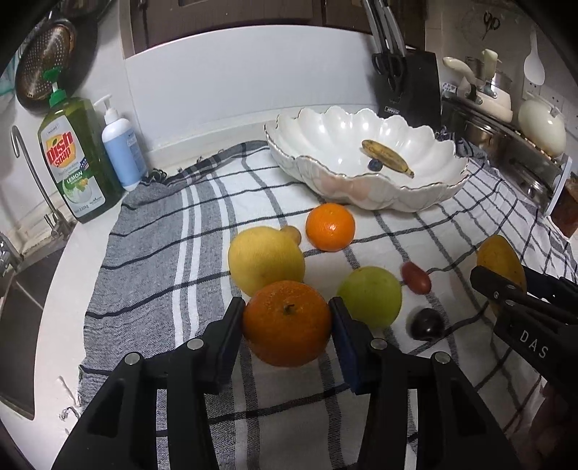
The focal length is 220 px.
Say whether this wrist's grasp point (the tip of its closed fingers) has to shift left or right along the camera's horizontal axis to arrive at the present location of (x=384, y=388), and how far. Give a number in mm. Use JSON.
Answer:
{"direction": "right", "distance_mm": 29}

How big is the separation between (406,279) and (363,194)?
8.5 cm

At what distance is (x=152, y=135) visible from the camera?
13.22 inches

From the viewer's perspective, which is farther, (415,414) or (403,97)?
(403,97)

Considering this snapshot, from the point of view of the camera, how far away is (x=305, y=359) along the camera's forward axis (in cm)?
9.4

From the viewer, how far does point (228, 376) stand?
70 millimetres

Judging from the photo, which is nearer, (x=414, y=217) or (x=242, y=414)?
(x=242, y=414)

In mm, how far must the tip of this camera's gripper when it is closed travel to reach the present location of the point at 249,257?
39

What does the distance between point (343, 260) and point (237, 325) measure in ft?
0.427

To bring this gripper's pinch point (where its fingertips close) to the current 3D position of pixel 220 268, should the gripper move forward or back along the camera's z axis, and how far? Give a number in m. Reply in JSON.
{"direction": "forward", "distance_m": 0.069}

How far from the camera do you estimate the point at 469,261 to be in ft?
0.600

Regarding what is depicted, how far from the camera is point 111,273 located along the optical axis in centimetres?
19.3

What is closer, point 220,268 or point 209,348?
point 209,348

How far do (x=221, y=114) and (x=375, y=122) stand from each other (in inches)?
11.53

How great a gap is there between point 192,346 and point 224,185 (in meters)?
0.266

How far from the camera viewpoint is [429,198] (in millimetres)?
181

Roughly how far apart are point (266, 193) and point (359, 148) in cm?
19.8

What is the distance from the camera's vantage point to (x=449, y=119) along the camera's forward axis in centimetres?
41.0

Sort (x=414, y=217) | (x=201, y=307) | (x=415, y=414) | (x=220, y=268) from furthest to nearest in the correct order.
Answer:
(x=414, y=217) > (x=220, y=268) > (x=201, y=307) > (x=415, y=414)

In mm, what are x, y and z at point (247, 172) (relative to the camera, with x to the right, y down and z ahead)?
(-59, -112, 323)

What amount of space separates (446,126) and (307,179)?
553 mm

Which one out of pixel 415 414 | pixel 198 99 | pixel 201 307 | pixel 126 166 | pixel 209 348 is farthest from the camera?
pixel 198 99

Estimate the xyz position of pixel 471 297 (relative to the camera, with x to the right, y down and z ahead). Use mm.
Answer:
(178, 50, 154)

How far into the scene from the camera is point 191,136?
0.364 m

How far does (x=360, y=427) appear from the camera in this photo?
102 millimetres

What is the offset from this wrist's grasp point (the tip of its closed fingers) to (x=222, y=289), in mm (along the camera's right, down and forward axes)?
(-55, 3, 52)

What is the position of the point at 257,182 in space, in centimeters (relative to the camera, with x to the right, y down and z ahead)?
(-4.0, -8.8, 30.0)
